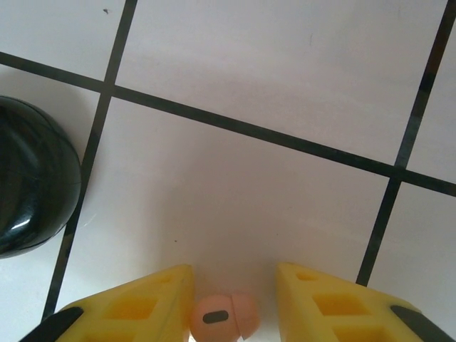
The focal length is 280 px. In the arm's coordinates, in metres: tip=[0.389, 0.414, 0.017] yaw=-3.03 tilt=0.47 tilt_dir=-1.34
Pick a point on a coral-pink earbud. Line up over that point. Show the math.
Coral-pink earbud: at (223, 317)
Going straight down, the gripper lands at: (234, 275)
Error right in the picture ≈ -0.003 m
Error up in the picture ≈ -0.009 m
Picture right, in the arm's axes = (cos(yaw), sin(yaw)) = (cos(-3.03), sin(-3.03)) = (-0.994, -0.111)
Picture up, in the arm's axes = (-sin(yaw), cos(yaw)) = (0.111, -0.994)
Move = error right × picture right + error up × picture up = -0.003 × (-0.994, -0.111) + (-0.009) × (0.111, -0.994) = (0.002, 0.009) m
Target = tip + move = (0.389, 0.414) + (0.002, 0.009) = (0.391, 0.423) m
Length of the move = √(0.002² + 0.009²) = 0.009 m
Lined up to begin with (within 0.02 m)? 0.009 < 0.02, so yes
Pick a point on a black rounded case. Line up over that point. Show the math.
Black rounded case: at (28, 185)
Going straight down, the gripper lands at: (234, 275)
Error right in the picture ≈ -0.058 m
Error up in the picture ≈ 0.033 m
Picture right, in the arm's axes = (cos(yaw), sin(yaw)) = (cos(-3.03), sin(-3.03)) = (-0.994, -0.111)
Picture up, in the arm's axes = (-sin(yaw), cos(yaw)) = (0.111, -0.994)
Move = error right × picture right + error up × picture up = -0.058 × (-0.994, -0.111) + 0.033 × (0.111, -0.994) = (0.061, -0.026) m
Target = tip + move = (0.389, 0.414) + (0.061, -0.026) = (0.450, 0.388) m
Length of the move = √(0.061² + (-0.026)²) = 0.066 m
Lined up to begin with (within 0.02 m)? 0.066 ≥ 0.02, so no
